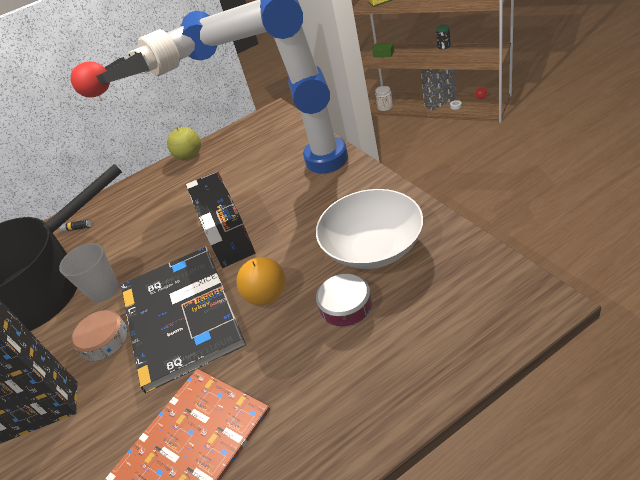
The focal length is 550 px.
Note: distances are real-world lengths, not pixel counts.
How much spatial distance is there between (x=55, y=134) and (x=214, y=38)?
0.614 m

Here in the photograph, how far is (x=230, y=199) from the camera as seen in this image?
986mm

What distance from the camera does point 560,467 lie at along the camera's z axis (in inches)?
57.86

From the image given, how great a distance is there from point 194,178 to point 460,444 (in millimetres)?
1045

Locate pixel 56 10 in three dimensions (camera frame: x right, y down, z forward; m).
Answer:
(-0.608, -0.530, 1.275)

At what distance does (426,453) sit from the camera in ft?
2.313

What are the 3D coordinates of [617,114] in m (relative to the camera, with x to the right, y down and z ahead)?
(1.339, -0.565, 2.486)

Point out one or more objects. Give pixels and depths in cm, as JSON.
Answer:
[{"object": "cup", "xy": [93, 279], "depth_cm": 96.3}, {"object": "box", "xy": [220, 219], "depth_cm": 95.1}]

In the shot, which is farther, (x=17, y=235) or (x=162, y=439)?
(x=17, y=235)

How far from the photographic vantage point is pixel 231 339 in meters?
0.856

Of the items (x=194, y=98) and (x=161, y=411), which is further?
(x=194, y=98)

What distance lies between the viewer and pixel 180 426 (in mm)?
774

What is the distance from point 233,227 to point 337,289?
22.6cm

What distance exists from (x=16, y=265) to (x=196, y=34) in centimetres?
58.6

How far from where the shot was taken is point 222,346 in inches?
33.44

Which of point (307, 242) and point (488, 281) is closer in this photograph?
point (488, 281)

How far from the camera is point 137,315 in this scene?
938mm

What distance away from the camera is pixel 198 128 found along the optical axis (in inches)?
63.59
